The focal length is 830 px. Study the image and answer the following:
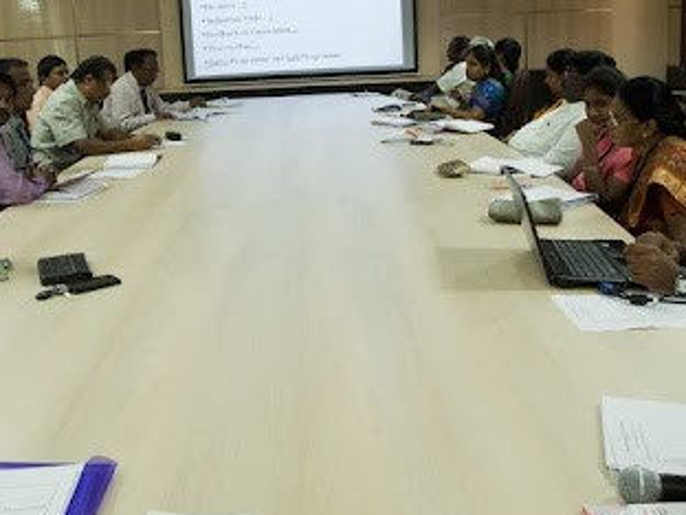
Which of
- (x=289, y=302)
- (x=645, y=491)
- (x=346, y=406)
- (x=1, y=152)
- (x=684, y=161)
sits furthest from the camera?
(x=1, y=152)

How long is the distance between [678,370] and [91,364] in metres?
1.11

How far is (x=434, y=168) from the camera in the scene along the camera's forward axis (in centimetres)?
363

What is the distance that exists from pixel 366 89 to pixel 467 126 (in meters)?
4.72

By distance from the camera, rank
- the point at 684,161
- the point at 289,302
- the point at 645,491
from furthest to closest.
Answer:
the point at 684,161
the point at 289,302
the point at 645,491

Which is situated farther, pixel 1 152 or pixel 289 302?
pixel 1 152

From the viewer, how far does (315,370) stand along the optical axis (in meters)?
1.62

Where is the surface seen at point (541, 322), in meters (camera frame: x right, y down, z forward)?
(0.42, 0.13, 1.84)

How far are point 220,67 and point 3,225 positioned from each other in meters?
6.88

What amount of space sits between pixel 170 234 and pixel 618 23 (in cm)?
827

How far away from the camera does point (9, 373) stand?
1.63 m

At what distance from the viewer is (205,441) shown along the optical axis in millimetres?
1363

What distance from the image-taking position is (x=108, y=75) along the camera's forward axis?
4972 millimetres

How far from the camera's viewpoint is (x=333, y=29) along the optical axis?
30.1 feet

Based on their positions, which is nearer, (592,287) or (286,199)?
(592,287)

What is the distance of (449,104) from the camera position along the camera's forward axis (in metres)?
5.91

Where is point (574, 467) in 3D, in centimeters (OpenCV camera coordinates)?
(33, 30, 128)

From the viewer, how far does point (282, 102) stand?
6.99 m

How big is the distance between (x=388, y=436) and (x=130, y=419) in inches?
17.2

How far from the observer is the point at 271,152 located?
425 cm

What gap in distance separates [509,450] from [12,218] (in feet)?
7.14

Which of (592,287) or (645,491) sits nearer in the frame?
(645,491)

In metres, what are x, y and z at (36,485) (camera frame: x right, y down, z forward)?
(-0.43, 0.32, 1.18)
